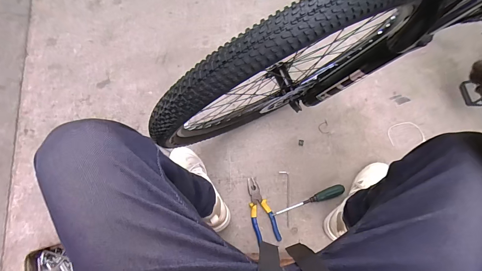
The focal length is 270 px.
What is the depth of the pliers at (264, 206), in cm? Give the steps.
Edges: (248, 178), (280, 241)
Actual size across the line of sight ≈ 21.1 cm
Apparent size = √((280 − 248)² + (241 − 178)²) = 71 px
Depth = focal length × actual size ÷ apparent size = 270 × 21.1 ÷ 71 = 80.2 cm
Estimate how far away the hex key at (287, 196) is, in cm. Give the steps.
Edges: (280, 171), (289, 228)
Actual size across the line of sight ≈ 17.8 cm
Apparent size = √((289 − 280)² + (228 − 171)²) = 58 px
Depth = focal length × actual size ÷ apparent size = 270 × 17.8 ÷ 58 = 82.9 cm
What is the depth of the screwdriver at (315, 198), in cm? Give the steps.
Edges: (274, 215), (344, 187)
Actual size across the line of sight ≈ 22.9 cm
Apparent size = √((344 − 274)² + (215 − 187)²) = 75 px
Depth = focal length × actual size ÷ apparent size = 270 × 22.9 ÷ 75 = 82.4 cm
